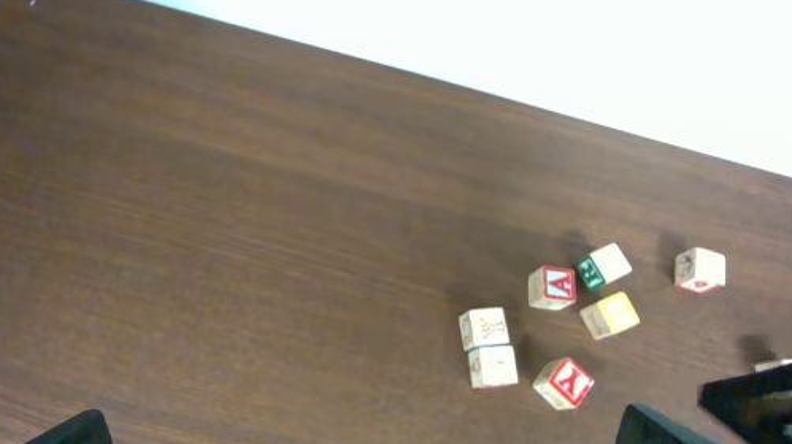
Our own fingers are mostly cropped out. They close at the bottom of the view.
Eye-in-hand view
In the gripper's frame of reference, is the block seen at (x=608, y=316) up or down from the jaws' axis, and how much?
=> 17 centimeters down
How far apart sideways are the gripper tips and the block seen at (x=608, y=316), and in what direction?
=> 21 centimeters right
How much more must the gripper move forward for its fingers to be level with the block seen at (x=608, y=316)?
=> ~31 centimeters
